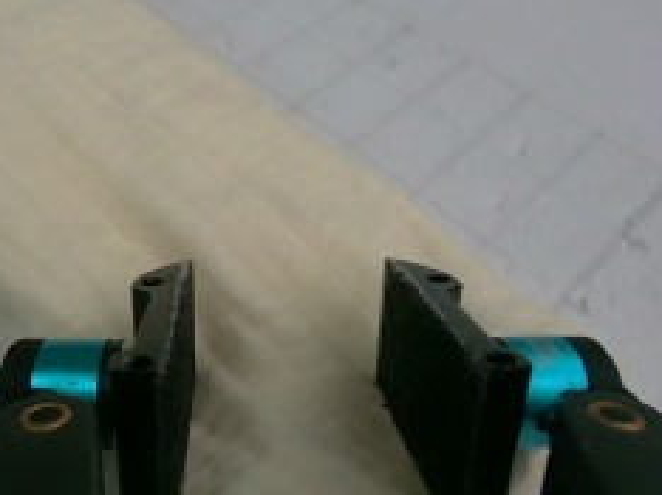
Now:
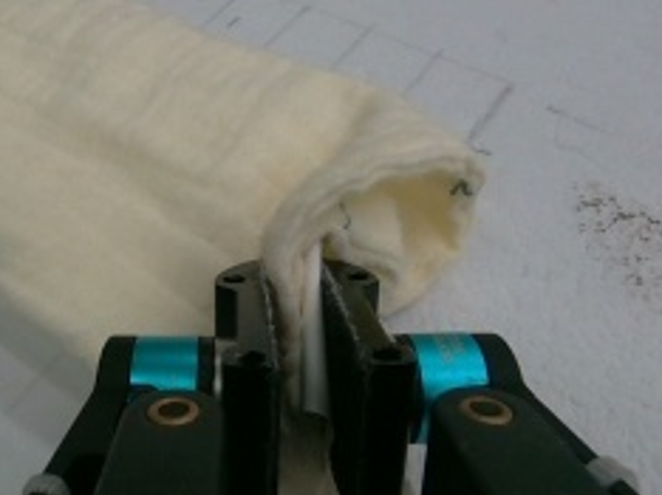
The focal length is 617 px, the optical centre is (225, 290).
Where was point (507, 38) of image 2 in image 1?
out of view
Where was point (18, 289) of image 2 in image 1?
hidden
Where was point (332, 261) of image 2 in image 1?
moved
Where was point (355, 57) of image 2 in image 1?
[512, 121]
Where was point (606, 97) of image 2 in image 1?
out of view
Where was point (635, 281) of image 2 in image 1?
out of view
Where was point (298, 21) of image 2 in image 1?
[456, 73]
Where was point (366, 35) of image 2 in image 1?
[525, 100]
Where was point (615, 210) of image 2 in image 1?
out of view
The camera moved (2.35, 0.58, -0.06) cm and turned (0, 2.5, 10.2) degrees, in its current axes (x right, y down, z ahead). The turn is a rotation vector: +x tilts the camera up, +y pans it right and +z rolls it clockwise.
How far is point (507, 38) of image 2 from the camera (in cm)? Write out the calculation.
In image 1: out of view, so can't triangulate
Depth ≈ 15.7 cm
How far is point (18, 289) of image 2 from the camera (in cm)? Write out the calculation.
In image 1: hidden, so can't triangulate
Depth ≈ 11.1 cm
